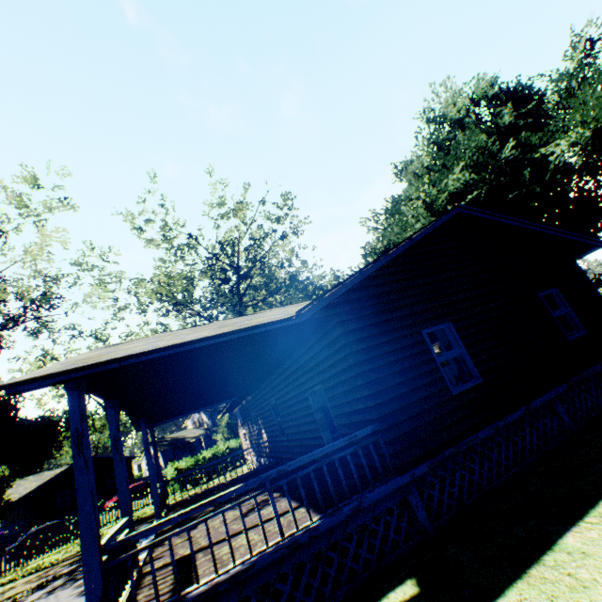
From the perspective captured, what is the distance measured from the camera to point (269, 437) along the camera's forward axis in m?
14.8

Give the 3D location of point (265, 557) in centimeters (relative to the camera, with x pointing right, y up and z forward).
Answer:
(-53, -382, 448)

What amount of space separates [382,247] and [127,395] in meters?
28.6

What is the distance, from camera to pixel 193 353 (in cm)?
578

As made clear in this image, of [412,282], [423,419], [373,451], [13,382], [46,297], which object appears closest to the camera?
[13,382]

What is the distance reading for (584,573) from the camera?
3.56m

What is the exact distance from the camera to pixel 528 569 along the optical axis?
12.9ft

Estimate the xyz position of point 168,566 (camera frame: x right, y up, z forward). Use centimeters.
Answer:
(-256, -515, 583)

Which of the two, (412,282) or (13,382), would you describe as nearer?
(13,382)

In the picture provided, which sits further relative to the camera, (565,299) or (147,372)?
(565,299)

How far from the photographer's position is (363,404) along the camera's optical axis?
6.42 metres

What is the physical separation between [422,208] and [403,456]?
2792 centimetres

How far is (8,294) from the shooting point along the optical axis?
2114 centimetres

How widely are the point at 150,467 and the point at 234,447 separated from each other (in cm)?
2047

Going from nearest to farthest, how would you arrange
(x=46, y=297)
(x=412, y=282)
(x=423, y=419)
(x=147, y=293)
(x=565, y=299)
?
(x=423, y=419) < (x=412, y=282) < (x=565, y=299) < (x=46, y=297) < (x=147, y=293)

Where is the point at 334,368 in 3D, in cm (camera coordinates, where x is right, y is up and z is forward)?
(81, -163, 729)

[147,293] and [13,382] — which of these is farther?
[147,293]

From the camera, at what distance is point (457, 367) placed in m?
16.1

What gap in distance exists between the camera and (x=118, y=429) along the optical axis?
6.74 metres

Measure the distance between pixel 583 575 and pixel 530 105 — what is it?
35161mm

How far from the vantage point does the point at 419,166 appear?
3312 cm

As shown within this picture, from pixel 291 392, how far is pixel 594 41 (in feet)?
138

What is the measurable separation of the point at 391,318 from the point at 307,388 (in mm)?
3526
